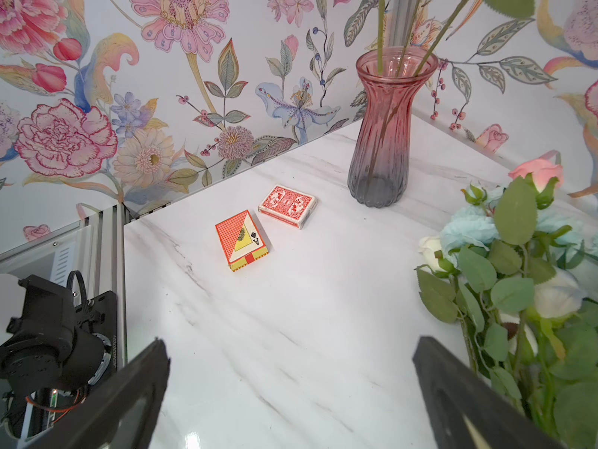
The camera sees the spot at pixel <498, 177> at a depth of 46.8 cm.
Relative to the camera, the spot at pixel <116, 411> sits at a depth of 6.9 cm.
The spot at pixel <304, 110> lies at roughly 62.2 cm from the camera.
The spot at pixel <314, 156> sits 57.1 cm from the camera.
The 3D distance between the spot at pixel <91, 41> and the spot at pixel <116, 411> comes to 51.6 cm.
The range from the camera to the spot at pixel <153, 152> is 51.9 cm.
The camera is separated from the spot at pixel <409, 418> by 28.3 cm.
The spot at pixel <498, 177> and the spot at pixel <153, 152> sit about 67.9 cm from each other.
